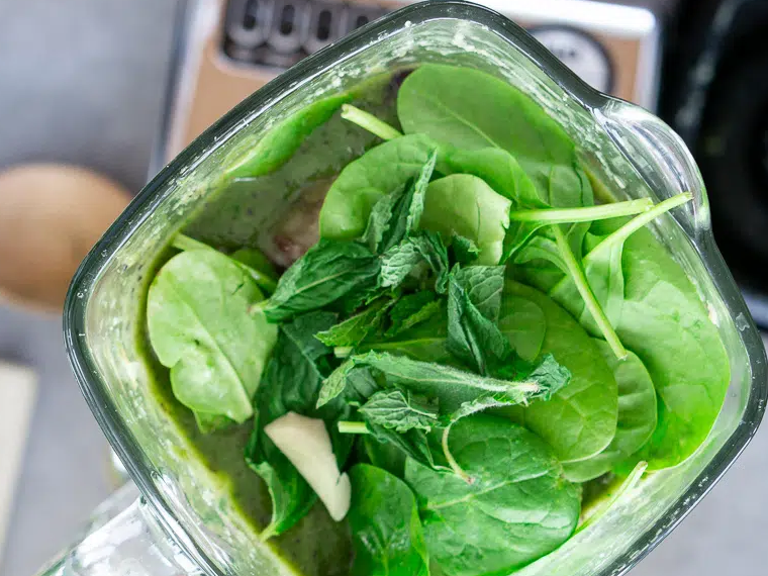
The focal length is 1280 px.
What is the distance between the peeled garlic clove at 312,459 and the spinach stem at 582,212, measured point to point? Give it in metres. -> roughly 0.084m
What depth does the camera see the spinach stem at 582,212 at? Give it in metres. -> roughly 0.279m
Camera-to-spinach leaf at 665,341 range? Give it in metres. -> roughly 0.295m
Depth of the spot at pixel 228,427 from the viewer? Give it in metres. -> roughly 0.312m
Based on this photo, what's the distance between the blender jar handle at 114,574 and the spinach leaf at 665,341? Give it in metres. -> roughly 0.146m
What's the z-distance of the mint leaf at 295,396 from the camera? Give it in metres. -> roughly 0.303m
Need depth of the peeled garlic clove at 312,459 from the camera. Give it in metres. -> roughly 0.297m
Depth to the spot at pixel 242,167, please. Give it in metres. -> roughly 0.301m
